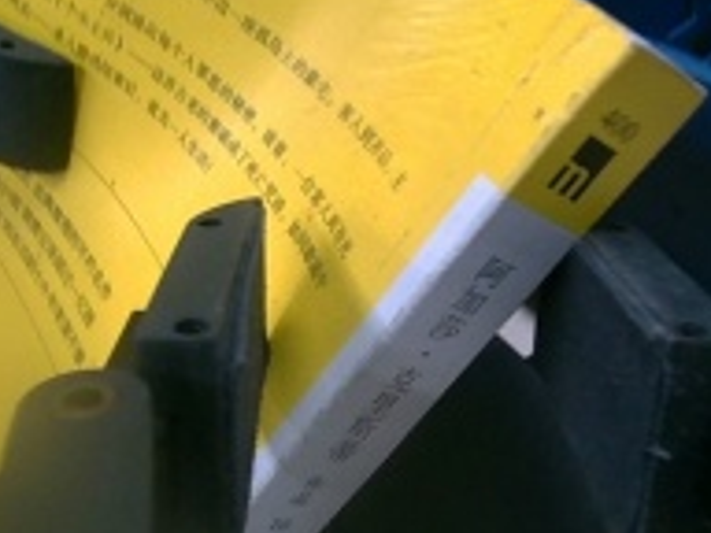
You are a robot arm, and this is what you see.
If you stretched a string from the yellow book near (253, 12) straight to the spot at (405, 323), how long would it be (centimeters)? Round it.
5 cm
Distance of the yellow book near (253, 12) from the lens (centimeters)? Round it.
About 12 cm.
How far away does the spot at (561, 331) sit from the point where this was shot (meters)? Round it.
Around 0.09 m.
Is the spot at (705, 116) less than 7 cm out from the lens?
No
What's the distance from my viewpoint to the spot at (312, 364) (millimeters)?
About 115 mm.
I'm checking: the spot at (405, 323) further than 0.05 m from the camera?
Yes
